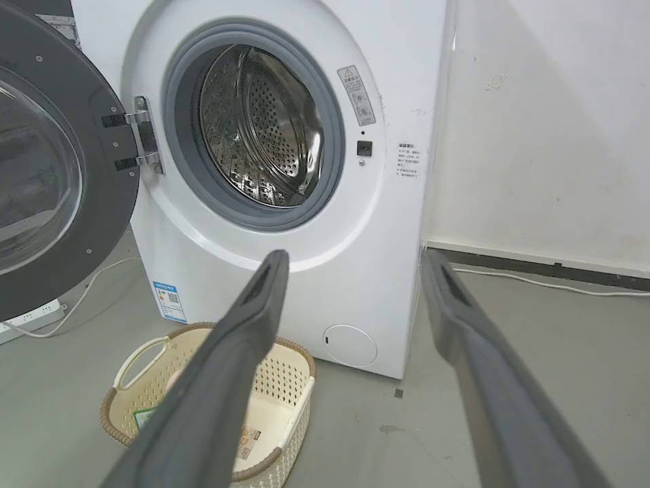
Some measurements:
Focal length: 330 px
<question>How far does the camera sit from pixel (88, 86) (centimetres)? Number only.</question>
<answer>51.7</answer>
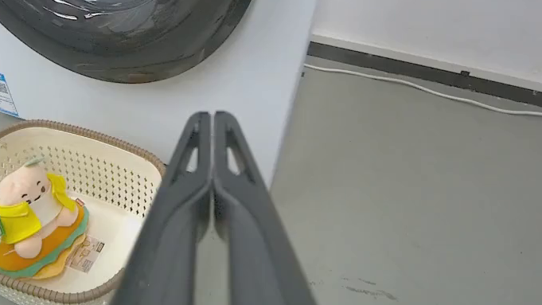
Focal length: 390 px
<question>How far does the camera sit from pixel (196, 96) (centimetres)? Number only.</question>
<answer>57.8</answer>
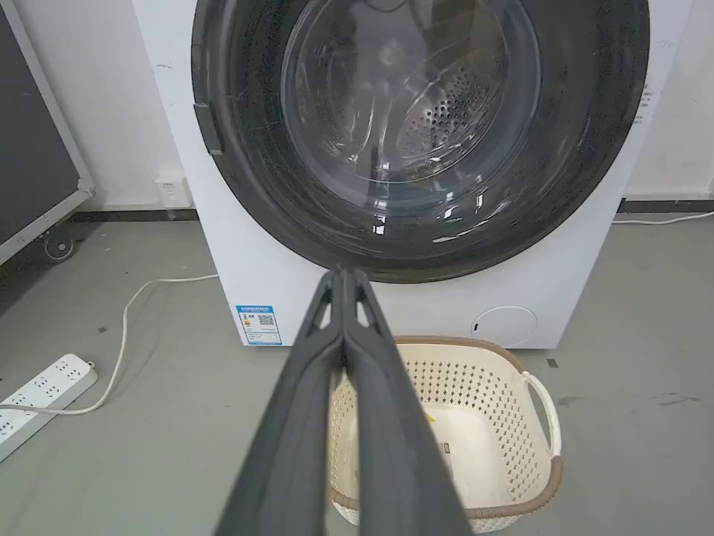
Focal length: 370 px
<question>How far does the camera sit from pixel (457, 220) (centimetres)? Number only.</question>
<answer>48.3</answer>
